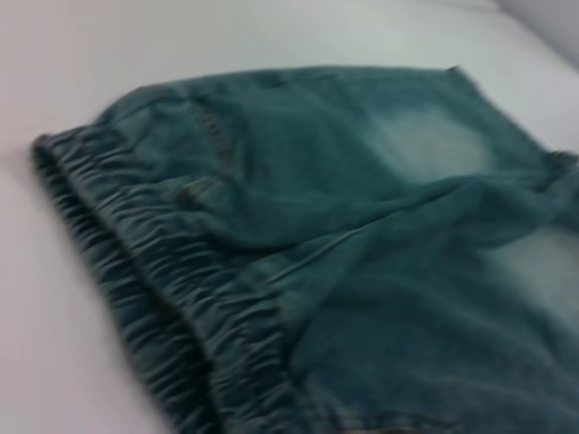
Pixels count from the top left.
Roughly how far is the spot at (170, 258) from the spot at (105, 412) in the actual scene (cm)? 8.0
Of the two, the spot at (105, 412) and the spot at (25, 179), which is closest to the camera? spot at (105, 412)
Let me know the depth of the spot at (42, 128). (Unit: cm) 31.7
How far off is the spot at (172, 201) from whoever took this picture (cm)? 30.5
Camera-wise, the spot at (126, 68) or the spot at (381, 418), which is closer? spot at (381, 418)
